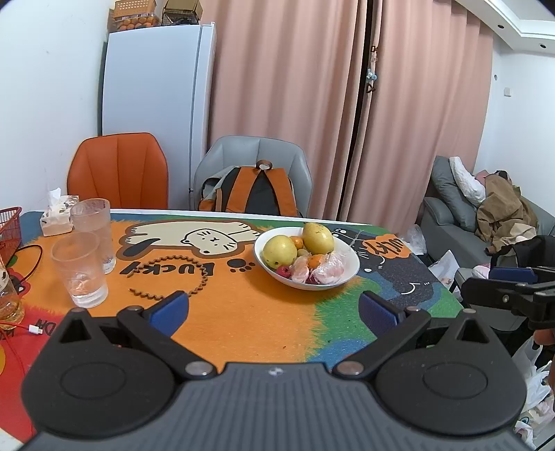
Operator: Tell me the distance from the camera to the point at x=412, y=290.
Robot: About 47.7 cm.
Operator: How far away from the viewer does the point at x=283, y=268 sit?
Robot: About 44.3 cm.
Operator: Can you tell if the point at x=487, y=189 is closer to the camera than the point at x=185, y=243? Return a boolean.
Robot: False
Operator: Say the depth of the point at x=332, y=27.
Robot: About 129.6 cm.
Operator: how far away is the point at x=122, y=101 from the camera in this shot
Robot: About 96.1 cm.
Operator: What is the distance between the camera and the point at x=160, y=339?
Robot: About 7.1 cm.
